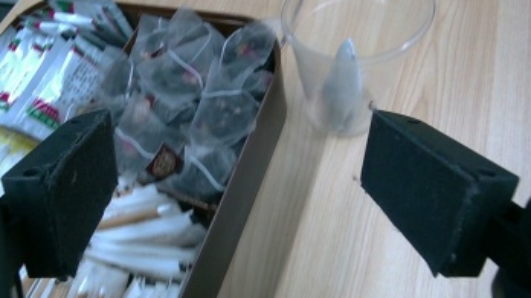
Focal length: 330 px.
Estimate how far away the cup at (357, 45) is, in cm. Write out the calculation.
Real span ≈ 7.0 cm
Edges: (286, 3), (399, 71)
Span in pixels = √((399 - 286)² + (71 - 3)²) = 132 px
Distance from the camera = focal length · real span / span in pixels = 330 · 7.0 / 132 = 17.5 cm
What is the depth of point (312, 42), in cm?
20.4
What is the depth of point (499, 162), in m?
0.201
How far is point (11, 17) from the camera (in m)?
0.425
